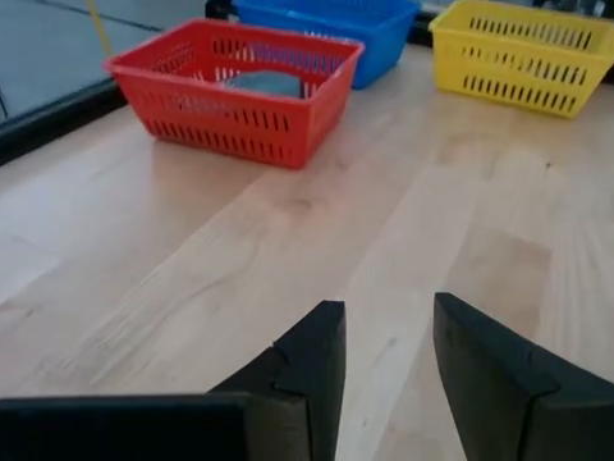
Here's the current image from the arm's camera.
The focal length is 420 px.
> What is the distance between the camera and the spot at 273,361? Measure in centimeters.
7.0cm.
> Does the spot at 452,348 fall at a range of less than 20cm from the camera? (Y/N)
Y.
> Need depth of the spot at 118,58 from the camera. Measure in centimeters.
29.3cm.
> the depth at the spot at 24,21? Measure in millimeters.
3095mm.
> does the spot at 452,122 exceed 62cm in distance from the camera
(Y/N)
N.
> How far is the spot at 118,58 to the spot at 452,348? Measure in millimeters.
295mm.
